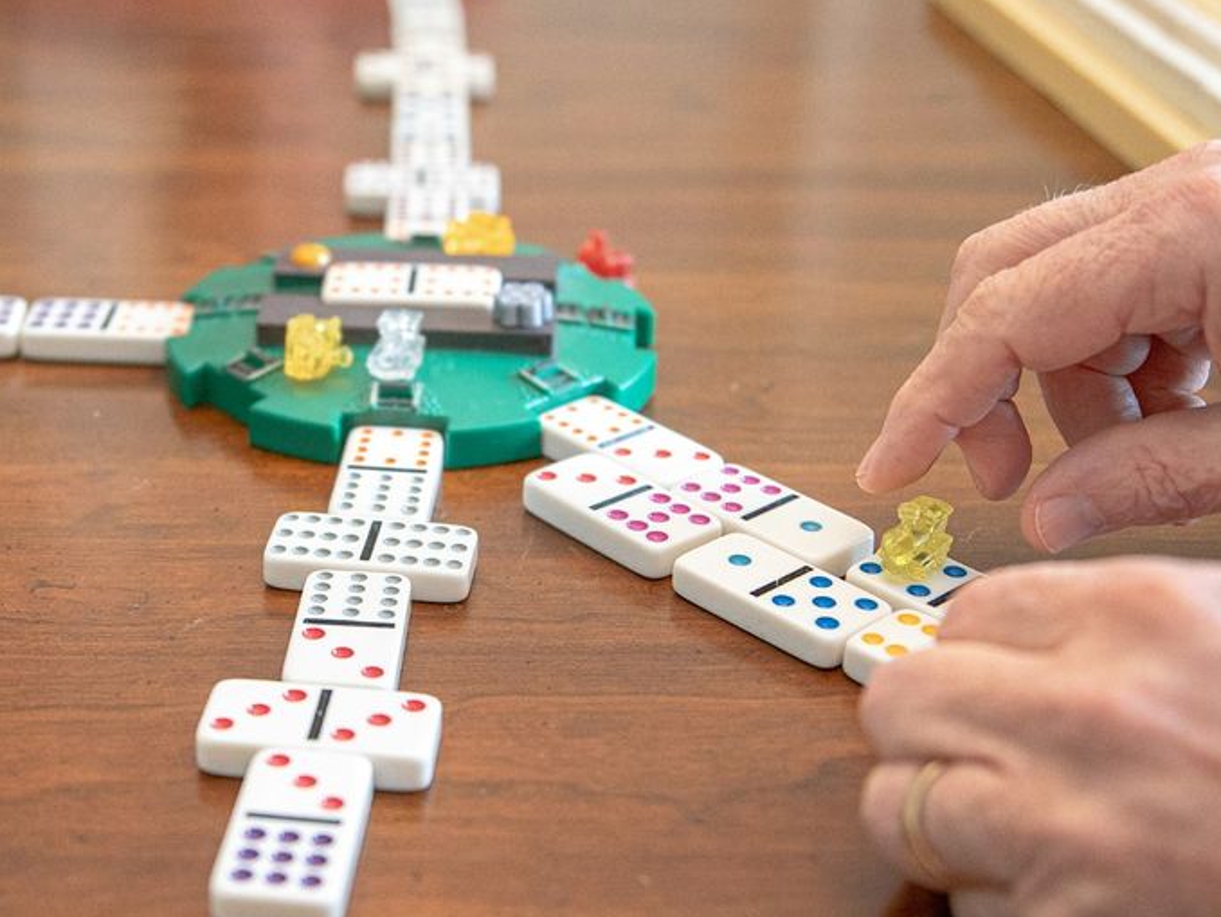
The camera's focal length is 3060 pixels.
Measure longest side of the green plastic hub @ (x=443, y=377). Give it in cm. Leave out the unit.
11.3
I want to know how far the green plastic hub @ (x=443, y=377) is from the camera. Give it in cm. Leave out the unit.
71.6
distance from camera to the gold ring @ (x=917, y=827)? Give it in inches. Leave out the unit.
20.6
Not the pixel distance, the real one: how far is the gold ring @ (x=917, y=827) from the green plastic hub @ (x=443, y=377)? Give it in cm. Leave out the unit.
22.4
